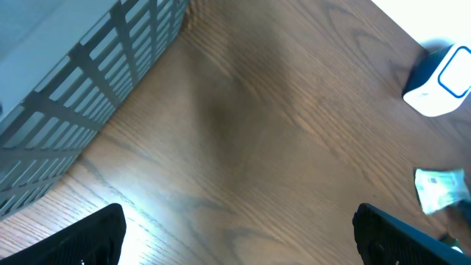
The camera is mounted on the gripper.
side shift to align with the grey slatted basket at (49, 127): Left 5.6 inches.
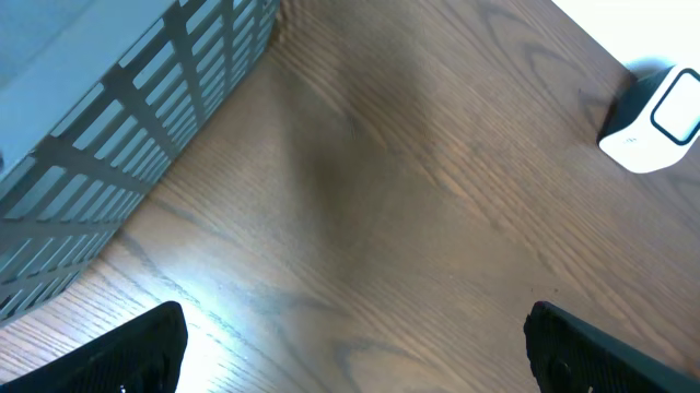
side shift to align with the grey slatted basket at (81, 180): Left 5.6 inches.
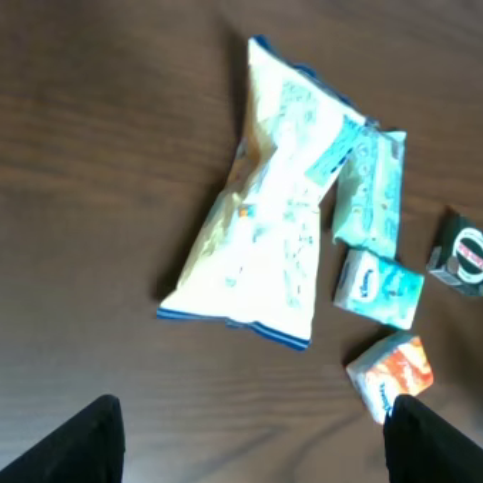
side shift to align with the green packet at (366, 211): Right 3.9 inches.
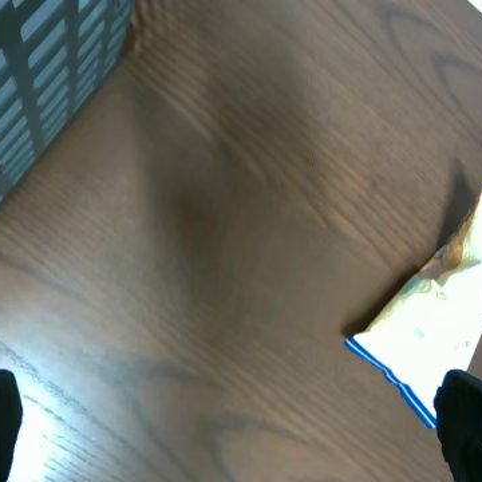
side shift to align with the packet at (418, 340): Right 7.1 inches.
